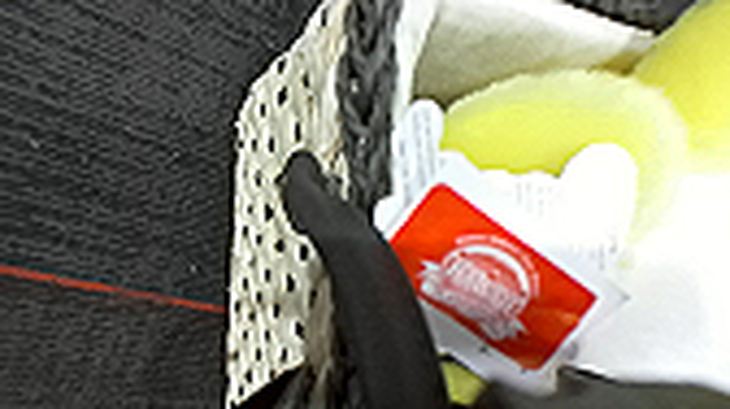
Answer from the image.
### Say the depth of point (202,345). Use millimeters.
about 247 mm

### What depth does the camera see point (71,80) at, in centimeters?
about 21.1 cm

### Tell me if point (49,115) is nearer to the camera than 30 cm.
yes

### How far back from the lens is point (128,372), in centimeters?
about 22.8 cm

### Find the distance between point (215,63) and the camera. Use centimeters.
about 24.5 cm

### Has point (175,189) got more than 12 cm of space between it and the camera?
yes

